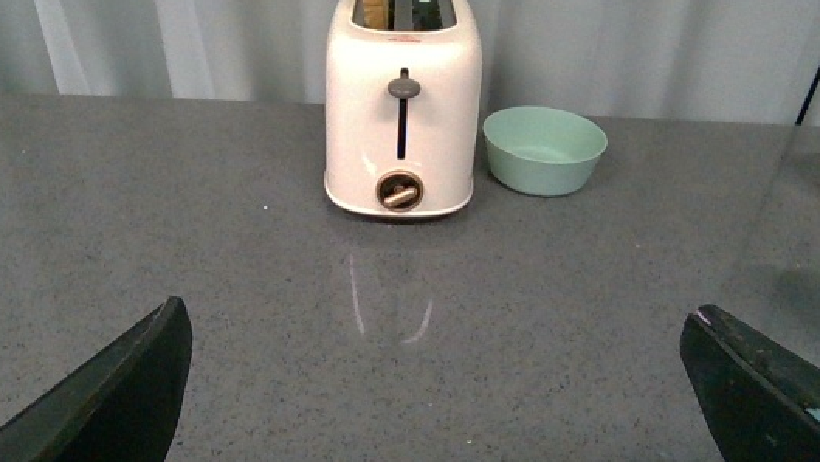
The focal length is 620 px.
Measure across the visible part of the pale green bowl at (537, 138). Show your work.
Physical size ≈ 11.2 cm
Edge pixels: (487, 151), (603, 151)
Size in pixels = 603 - 487 = 116 px
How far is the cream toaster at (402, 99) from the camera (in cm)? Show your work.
Physical size ≈ 12.1 cm
Edge pixels: (325, 98), (477, 100)
Size in pixels = sqrt((477 - 325)^2 + (100 - 98)^2) = 152 px
Distance = focal length * physical size / size in pixels = 620 * 12.1 / 152 = 49.4 cm
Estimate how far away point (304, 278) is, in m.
0.487
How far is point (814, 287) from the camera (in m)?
0.488
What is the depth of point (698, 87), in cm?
73.8
